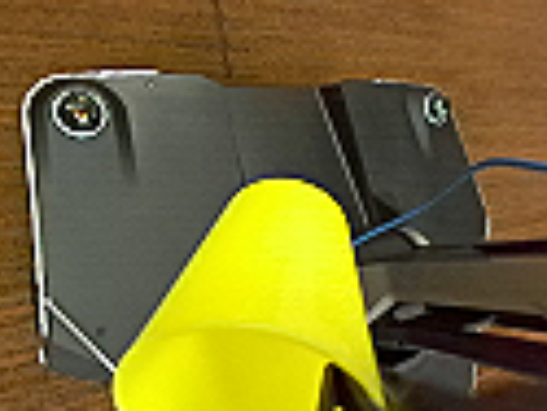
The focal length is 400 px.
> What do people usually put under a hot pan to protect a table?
A trivet
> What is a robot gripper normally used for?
Grasping and holding objects
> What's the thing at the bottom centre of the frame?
It's a bright yellow, rounded piece that looks hollow at the near end.
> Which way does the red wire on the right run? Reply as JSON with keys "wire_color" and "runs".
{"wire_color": "blue, not red", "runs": "from the right edge down and left toward the middle"}
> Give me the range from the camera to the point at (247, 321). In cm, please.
10.0 centimetres
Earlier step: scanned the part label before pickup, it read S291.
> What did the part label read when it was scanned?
S291
